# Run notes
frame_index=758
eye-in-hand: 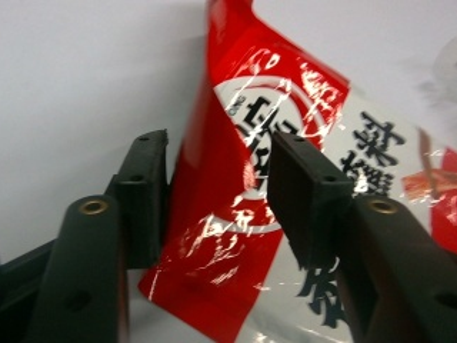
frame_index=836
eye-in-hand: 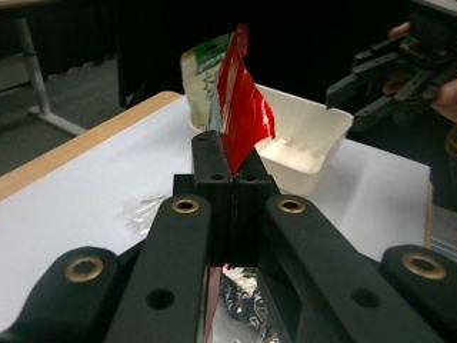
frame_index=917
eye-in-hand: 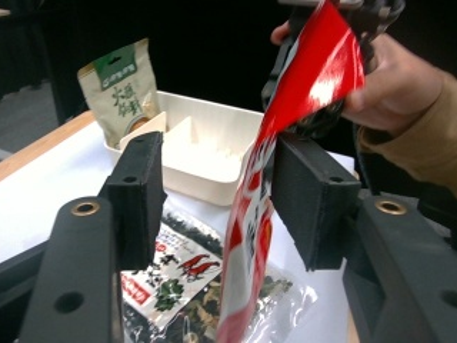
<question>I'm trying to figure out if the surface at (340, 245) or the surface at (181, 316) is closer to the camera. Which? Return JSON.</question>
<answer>{"value": "surface at (340, 245)"}</answer>
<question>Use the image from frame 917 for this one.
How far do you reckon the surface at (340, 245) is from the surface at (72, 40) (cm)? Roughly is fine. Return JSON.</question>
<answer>{"value_cm": 160}</answer>
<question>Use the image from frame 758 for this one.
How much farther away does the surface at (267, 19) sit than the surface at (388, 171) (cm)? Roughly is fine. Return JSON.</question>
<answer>{"value_cm": 4}</answer>
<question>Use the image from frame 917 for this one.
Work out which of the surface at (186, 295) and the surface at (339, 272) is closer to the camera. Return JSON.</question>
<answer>{"value": "surface at (186, 295)"}</answer>
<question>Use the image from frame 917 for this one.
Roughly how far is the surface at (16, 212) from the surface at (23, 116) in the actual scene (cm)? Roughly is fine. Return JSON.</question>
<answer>{"value_cm": 201}</answer>
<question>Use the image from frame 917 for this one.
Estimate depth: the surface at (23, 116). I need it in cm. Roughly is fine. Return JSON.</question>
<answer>{"value_cm": 200}</answer>
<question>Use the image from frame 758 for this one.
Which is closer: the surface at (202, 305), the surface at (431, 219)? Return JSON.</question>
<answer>{"value": "surface at (202, 305)"}</answer>
